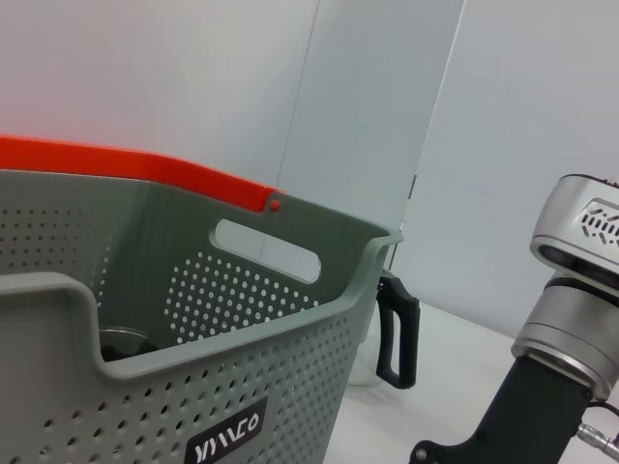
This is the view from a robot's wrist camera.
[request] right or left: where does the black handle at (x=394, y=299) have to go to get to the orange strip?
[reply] left
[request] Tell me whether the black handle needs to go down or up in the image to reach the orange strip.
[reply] up
